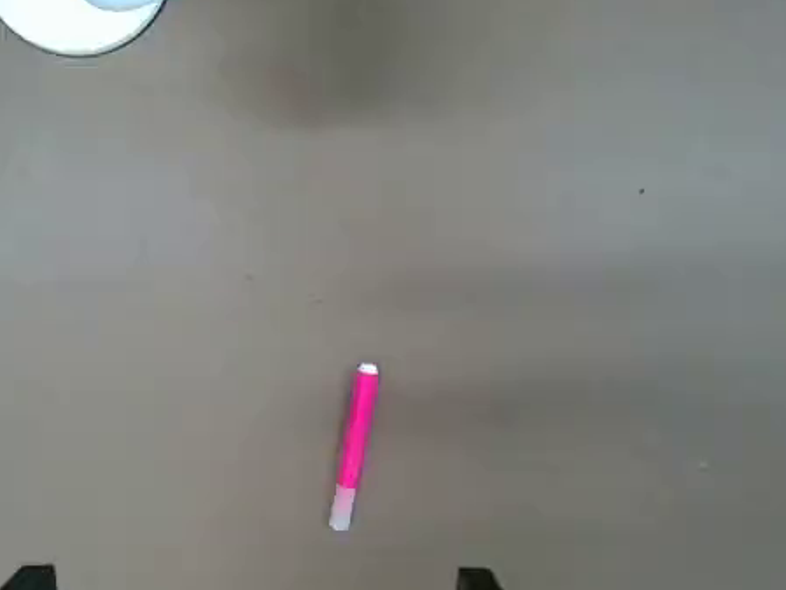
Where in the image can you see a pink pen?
(350, 447)
